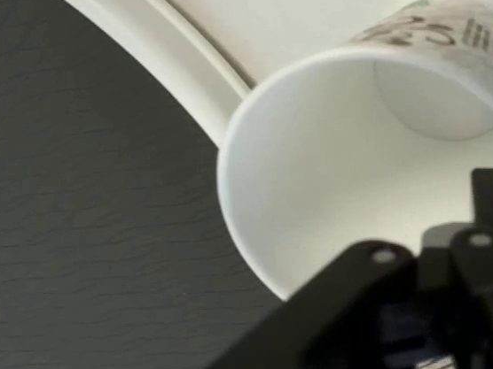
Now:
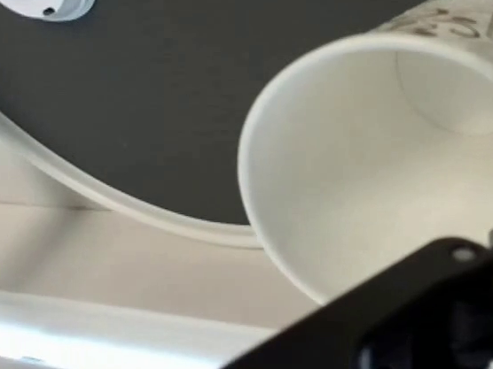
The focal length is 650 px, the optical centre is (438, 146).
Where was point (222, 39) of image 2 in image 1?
[76, 356]
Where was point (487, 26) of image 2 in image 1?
moved
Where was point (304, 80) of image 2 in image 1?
moved
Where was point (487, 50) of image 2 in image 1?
moved
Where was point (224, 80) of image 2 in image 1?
out of view
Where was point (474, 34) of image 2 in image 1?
moved
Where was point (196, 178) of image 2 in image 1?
out of view
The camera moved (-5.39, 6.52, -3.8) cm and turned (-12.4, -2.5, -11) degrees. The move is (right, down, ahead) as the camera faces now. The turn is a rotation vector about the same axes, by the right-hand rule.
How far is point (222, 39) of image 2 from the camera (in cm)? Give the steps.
Match in image 1: (76, 356)
Lens distortion: small
Corrected for the turn = (76, 356) rotated by (12.4, 2.5, 11) degrees = (105, 141)
Shift in x = 105 − 222 = -117 px
Pixels from centre = 105 − 438 = -333 px
Depth = (focal length × move right − pixels from centre × move ahead) ÷ shift = (650 × (-5.39) − (-333) × (-3.8)) ÷ (-117) = (-3503.5 − 1265.4) ÷ (-117) = -4768.9 ÷ (-117) = 40.8 cm
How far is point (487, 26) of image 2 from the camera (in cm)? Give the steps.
Match in image 1: it moved, so can't triangulate
Depth by eye ≈ 19.1 cm
